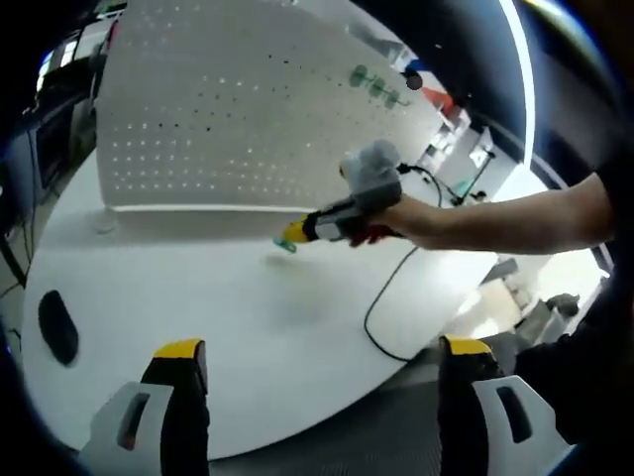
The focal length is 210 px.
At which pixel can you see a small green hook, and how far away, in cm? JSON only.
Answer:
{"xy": [286, 244], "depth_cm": 32.1}

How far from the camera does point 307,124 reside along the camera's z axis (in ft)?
1.044

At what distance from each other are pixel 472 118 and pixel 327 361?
5.713 meters

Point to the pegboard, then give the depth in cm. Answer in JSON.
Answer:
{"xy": [228, 109], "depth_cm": 23.9}

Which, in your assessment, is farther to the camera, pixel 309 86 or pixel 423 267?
pixel 423 267

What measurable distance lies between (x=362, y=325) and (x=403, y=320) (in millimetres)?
105

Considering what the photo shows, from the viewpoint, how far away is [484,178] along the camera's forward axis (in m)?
3.916

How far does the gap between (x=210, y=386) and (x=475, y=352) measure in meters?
0.242

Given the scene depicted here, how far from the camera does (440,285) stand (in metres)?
0.528

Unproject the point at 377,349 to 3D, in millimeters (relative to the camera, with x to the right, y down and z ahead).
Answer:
(93, 172, 299)

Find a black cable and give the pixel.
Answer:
(377, 297)

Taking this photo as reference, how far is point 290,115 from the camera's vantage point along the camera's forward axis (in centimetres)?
29.2

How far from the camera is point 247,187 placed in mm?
364

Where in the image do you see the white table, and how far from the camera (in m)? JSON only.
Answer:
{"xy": [198, 298], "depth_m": 0.237}

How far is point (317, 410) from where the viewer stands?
0.649ft

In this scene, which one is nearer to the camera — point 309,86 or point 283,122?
point 309,86

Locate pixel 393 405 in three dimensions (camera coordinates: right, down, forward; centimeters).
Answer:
(10.9, 24.0, 22.9)

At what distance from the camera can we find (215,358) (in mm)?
195

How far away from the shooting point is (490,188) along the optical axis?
383.7 centimetres

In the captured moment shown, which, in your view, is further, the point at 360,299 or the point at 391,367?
the point at 360,299

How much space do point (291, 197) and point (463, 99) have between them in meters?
4.861
